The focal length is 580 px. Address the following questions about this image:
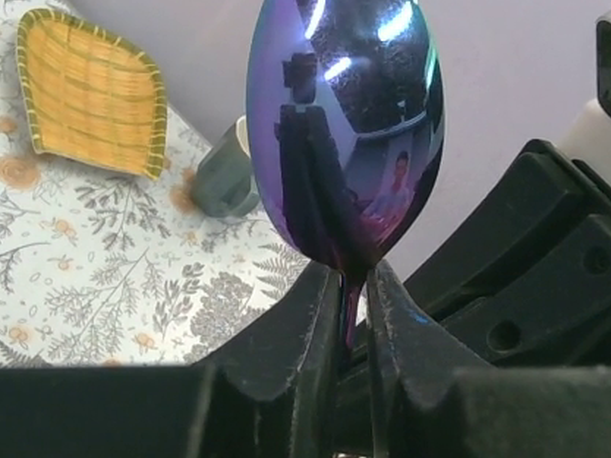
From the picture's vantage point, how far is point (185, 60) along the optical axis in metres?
0.776

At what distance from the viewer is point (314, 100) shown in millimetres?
109

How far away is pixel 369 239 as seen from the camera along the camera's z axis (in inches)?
4.89

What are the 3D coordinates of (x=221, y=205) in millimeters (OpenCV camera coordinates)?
(-95, -28, 678)

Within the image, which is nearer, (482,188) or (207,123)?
(482,188)

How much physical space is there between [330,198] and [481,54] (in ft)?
1.989

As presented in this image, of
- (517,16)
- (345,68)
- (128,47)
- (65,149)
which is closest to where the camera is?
(345,68)

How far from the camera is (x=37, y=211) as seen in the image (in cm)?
54.9

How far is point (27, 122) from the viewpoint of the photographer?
0.596 meters

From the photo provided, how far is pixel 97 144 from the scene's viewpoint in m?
0.616

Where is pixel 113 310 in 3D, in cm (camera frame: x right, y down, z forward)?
(-17.4, 7.4, 54.6)

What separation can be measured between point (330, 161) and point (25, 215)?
0.498m

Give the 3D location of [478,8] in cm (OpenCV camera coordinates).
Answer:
(19.7, -25.2, 62.7)

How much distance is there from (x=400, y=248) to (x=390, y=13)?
0.714m

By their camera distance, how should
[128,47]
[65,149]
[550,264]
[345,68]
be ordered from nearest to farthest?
[345,68], [550,264], [65,149], [128,47]

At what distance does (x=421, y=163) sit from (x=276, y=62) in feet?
0.125

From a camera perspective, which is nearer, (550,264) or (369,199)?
(369,199)

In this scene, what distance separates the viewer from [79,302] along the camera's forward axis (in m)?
0.529

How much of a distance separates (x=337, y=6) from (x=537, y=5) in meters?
0.590

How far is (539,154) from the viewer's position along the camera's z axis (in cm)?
17.6

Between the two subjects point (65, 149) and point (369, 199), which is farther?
point (65, 149)

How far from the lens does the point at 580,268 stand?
6.03 inches

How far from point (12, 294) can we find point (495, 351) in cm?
44.3
